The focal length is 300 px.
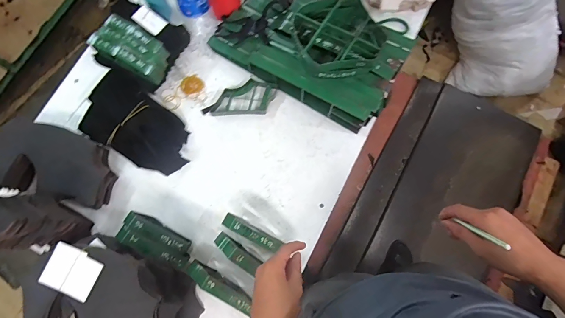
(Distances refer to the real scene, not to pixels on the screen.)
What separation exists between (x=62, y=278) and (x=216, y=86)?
1.931ft

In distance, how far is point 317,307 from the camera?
630mm

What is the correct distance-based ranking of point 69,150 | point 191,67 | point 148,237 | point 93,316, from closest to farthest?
point 93,316, point 148,237, point 69,150, point 191,67

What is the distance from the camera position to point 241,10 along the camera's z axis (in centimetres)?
92.4

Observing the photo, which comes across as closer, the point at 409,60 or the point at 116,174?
the point at 116,174

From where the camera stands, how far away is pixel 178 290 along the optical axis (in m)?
0.732

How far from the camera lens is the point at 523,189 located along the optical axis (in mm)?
1529

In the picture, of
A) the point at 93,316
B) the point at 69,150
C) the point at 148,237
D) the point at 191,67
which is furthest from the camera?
the point at 191,67

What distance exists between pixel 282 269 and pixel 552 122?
2.028 metres

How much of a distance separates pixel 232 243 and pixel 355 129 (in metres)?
0.450

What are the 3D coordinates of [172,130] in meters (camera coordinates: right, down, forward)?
(-0.298, -0.077, 0.824)

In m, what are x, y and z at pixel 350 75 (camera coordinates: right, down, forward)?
(0.172, -0.210, 0.766)

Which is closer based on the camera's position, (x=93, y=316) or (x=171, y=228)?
(x=93, y=316)

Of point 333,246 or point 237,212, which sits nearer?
point 237,212

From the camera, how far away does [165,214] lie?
82.3 centimetres

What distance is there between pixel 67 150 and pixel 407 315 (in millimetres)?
852

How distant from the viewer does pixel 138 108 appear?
79.6 cm

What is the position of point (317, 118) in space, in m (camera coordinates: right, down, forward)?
(0.100, -0.116, 0.876)

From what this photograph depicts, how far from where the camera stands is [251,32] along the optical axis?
886 millimetres

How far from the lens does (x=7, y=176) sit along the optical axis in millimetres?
789

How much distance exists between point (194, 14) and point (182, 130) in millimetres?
305

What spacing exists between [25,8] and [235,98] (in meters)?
1.623

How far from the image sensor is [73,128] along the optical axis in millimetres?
860
